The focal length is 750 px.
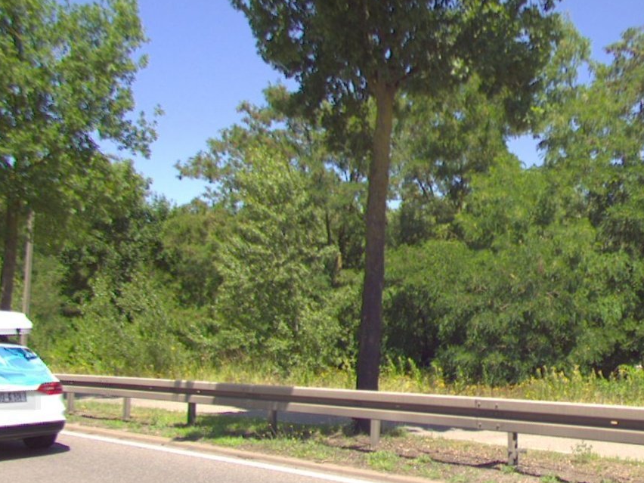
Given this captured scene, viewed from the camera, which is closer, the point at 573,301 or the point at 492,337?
the point at 573,301

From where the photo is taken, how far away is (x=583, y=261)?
18015mm

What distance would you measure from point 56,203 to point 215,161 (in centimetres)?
1114

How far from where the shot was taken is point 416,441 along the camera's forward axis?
31.4ft

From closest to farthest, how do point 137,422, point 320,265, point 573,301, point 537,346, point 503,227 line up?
1. point 137,422
2. point 573,301
3. point 537,346
4. point 503,227
5. point 320,265

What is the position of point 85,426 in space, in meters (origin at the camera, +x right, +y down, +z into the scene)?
(-2.53, 1.98, 8.73)

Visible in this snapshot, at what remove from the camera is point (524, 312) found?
17.2 meters

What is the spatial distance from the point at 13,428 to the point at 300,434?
3.56 meters

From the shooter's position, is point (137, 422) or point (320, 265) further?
point (320, 265)

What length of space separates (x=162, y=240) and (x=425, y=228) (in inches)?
867

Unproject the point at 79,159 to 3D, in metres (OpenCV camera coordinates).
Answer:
(-5.28, -1.74, 18.63)

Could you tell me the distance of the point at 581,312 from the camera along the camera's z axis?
1736 centimetres

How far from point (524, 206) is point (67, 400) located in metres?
14.4

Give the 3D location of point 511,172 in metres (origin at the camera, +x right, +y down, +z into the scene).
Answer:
(5.42, -1.95, 21.26)

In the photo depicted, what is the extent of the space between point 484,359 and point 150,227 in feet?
103

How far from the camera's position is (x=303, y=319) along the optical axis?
25891 mm

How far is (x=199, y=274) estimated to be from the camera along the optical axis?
3698cm

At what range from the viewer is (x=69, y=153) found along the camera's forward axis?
19248 millimetres

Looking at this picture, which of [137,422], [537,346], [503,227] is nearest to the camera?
[137,422]

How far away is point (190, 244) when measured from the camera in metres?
37.2

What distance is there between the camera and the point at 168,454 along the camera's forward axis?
9.74 metres

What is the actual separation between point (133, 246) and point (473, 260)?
29.3 m
